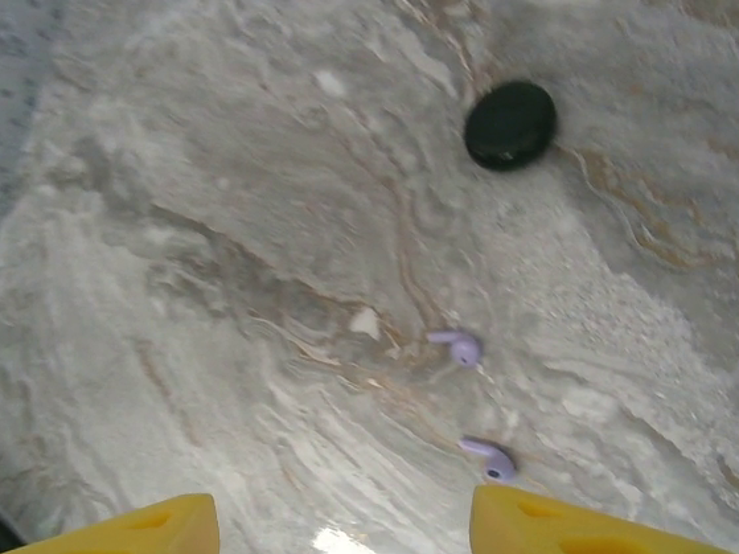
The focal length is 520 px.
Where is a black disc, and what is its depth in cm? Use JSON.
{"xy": [510, 126], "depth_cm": 27.3}
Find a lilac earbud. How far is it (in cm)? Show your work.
Location: (466, 349)
Edge pixels: (441, 330), (479, 361)
Apparent size = √((479 - 441)² + (361 - 330)²) = 49 px
True size ≈ 2.8 cm
Distance from the camera = focal length × true size / apparent size = 520 × 2.8 / 49 = 29.7 cm
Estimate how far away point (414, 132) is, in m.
0.33
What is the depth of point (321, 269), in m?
0.35
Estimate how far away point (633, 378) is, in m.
0.24
